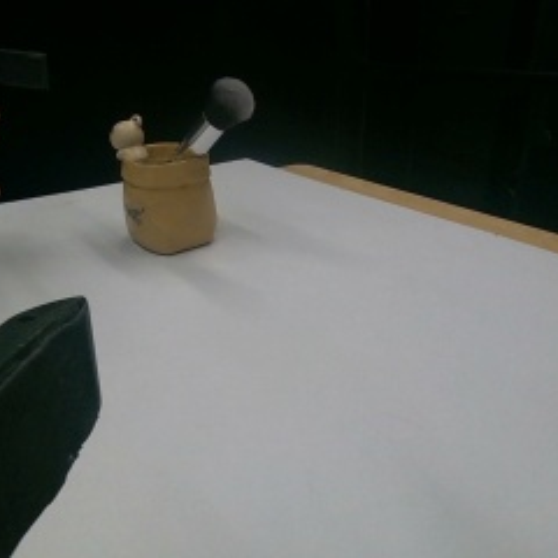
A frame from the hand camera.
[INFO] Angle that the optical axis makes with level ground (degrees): 26°
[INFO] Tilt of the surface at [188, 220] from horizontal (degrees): 88°
